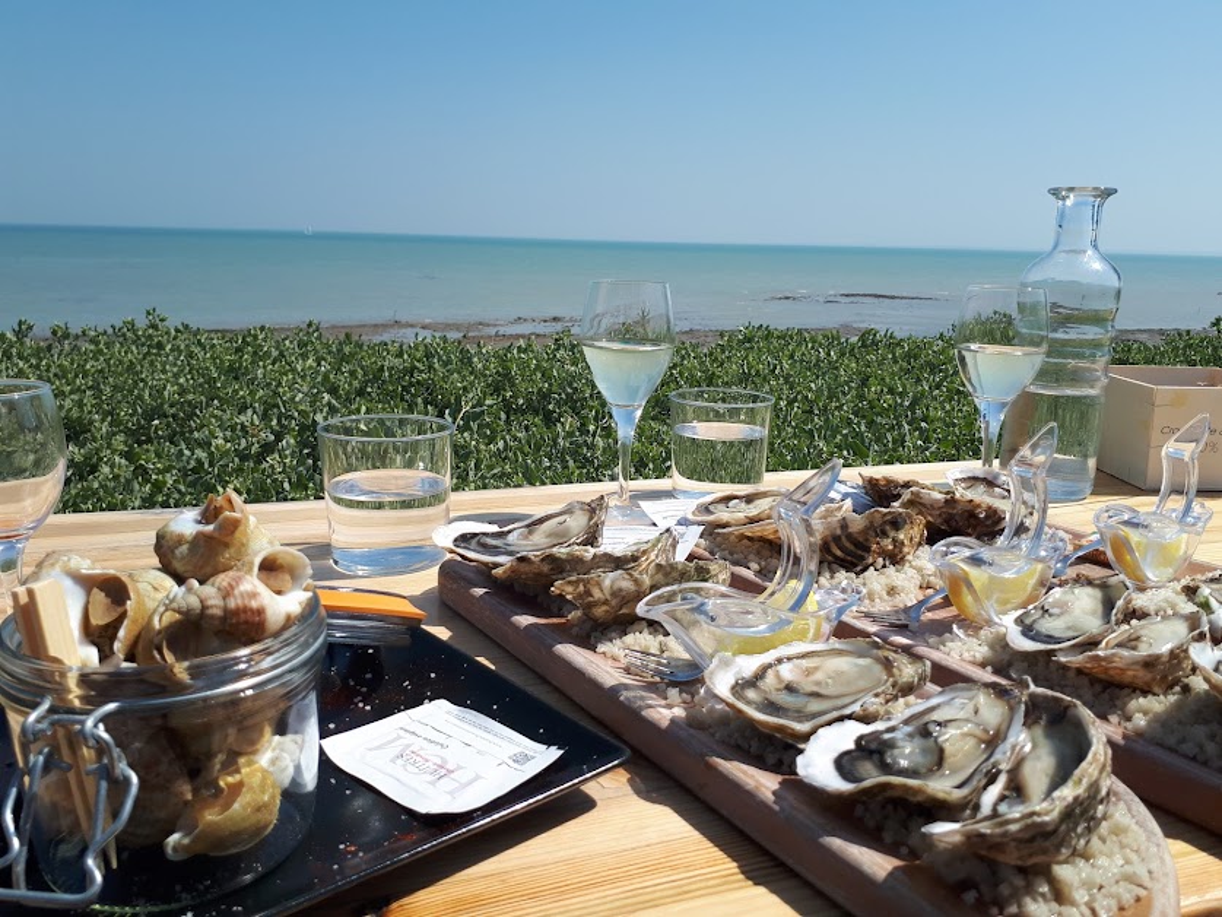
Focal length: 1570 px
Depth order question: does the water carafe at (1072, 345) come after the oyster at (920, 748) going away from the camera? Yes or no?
Yes.
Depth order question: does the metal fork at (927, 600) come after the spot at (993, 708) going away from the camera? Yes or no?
Yes.
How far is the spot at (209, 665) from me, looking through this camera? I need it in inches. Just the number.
23.5
